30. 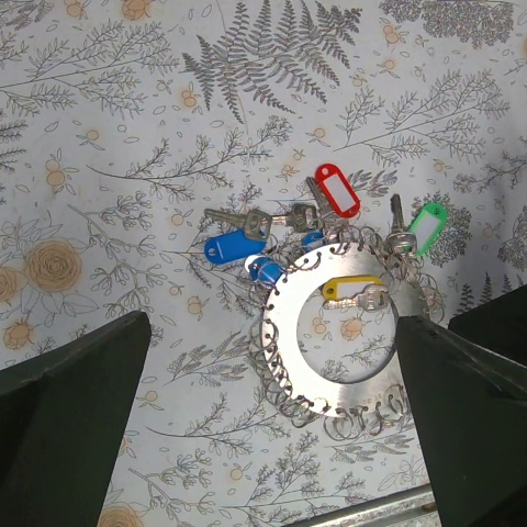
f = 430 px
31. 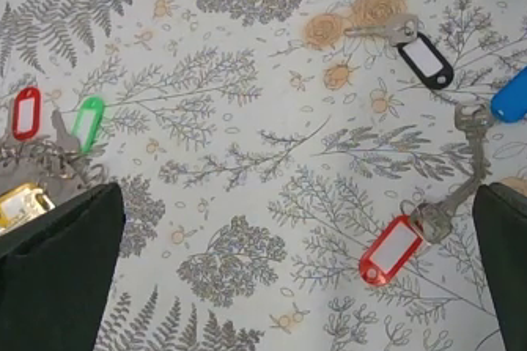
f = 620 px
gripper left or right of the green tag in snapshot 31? right
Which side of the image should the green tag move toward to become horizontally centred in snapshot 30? left
